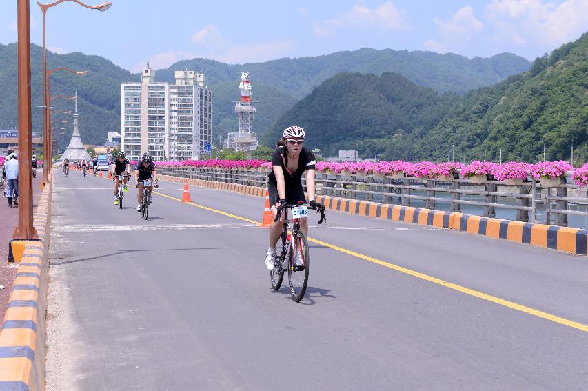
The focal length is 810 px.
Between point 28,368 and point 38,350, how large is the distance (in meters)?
1.23

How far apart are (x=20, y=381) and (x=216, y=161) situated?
178ft

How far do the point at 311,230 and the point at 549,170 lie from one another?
17.3ft

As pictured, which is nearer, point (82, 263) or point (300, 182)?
point (300, 182)

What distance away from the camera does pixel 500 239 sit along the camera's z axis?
16.9 metres

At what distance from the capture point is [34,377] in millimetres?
4777

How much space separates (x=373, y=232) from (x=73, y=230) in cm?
673

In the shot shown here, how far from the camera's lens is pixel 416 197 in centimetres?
2262

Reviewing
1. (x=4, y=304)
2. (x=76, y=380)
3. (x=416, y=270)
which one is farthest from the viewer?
(x=416, y=270)

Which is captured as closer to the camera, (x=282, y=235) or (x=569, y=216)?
(x=282, y=235)

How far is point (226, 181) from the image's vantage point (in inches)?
2063

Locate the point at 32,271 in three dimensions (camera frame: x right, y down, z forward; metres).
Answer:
(-2.89, 0.84, 8.98)

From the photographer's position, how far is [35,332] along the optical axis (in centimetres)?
585

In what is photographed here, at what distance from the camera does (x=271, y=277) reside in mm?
9938

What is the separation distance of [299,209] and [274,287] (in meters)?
1.31

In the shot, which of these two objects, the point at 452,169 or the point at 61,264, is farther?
the point at 452,169

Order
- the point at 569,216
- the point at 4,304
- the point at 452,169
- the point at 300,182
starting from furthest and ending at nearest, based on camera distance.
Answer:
the point at 452,169
the point at 569,216
the point at 300,182
the point at 4,304

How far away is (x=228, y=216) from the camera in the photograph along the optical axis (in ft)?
76.4

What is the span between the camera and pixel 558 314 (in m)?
8.10

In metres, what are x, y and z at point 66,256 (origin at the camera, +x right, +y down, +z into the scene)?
(-3.73, 1.00, 13.38)

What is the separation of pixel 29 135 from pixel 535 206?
9.96m

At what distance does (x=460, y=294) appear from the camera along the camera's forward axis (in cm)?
929

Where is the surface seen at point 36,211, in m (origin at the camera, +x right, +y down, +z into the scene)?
(-6.68, 0.41, 21.16)
